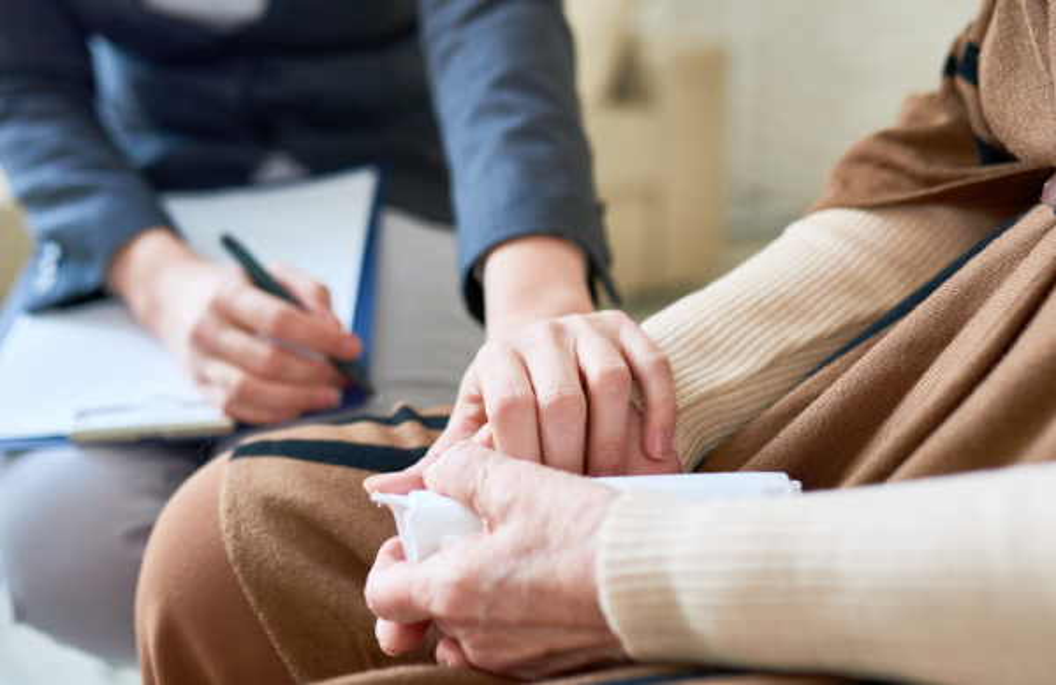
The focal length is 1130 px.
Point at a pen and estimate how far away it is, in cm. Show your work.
Location: (284, 294)
Endpoints: (222, 236), (375, 395)
Span in pixels = √((375 - 222)² + (395 - 236)²) = 221 px
Physical span ≈ 13.6 cm
Distance = focal length · physical span / span in pixels = 1130 · 13.6 / 221 = 69.5 cm
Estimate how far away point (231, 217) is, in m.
0.837
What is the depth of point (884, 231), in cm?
56.3
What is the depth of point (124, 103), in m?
0.915
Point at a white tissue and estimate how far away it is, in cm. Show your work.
Location: (462, 523)
Endpoints: (398, 523), (796, 481)
Span in pixels = √((796 - 398)² + (523 - 481)²) = 400 px
Physical span ≈ 15.7 cm
Distance = focal length · physical span / span in pixels = 1130 · 15.7 / 400 = 44.4 cm
